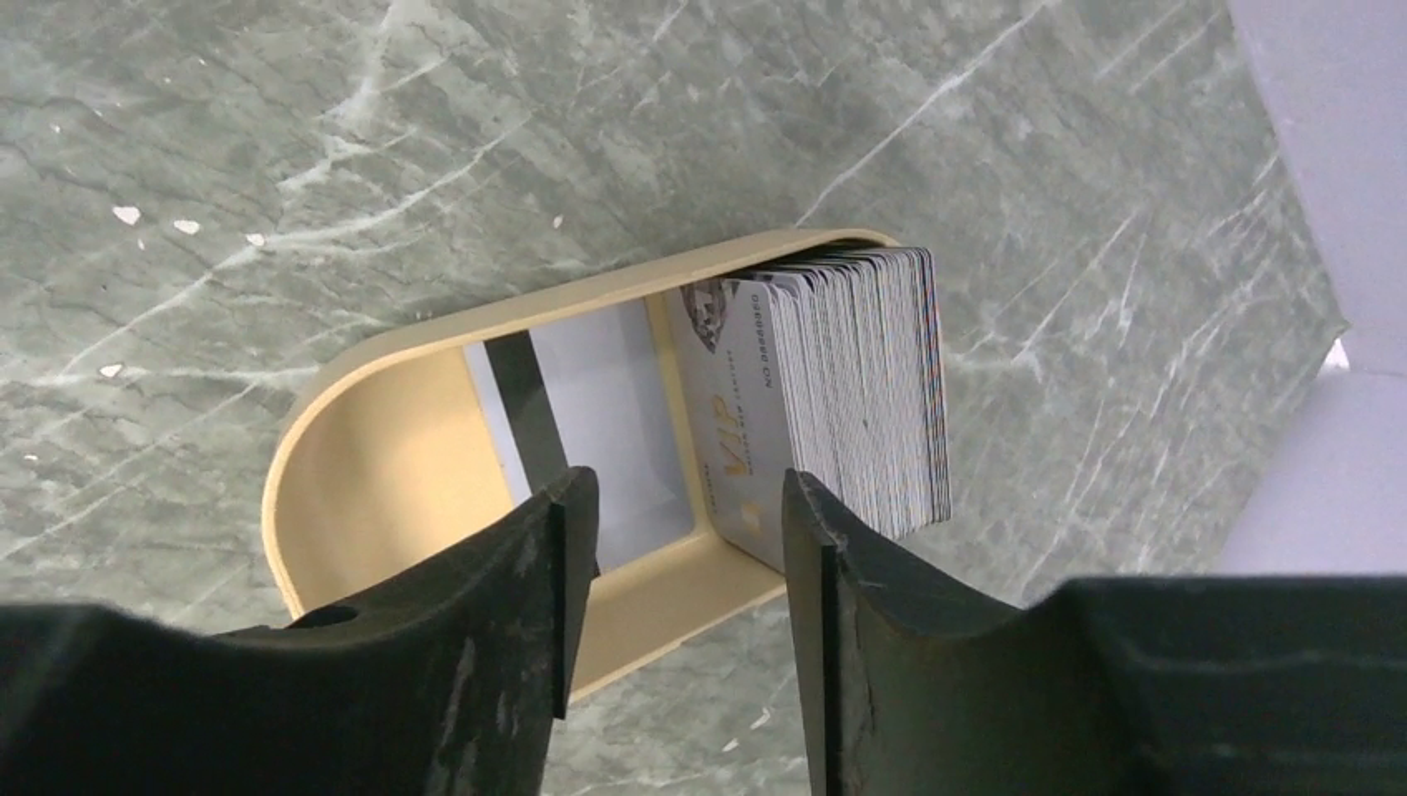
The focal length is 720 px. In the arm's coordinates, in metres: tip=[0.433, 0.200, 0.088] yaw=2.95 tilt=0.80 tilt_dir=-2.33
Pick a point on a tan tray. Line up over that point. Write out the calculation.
Tan tray: pixel (384, 488)
Going straight down, the gripper lands at: (571, 407)
Gap right in the image ≈ -0.053 m
Gap up in the image ≈ -0.016 m
Image right, in the arm's axes = (cos(yaw), sin(yaw)) = (cos(2.95), sin(2.95)) = (-0.982, 0.190)
Image up, in the arm's axes = (-sin(yaw), cos(yaw)) = (-0.190, -0.982)
Move = gap right × image right + gap up × image up = -0.053 × (-0.982, 0.190) + (-0.016) × (-0.190, -0.982) = (0.055, 0.006) m
New position = tip + move = (0.433, 0.200) + (0.055, 0.006) = (0.488, 0.206) m
Distance to move = √(0.055² + 0.006²) = 0.055 m
Lined up before moving (within 0.02 m)? 0.055 ≥ 0.02, so no
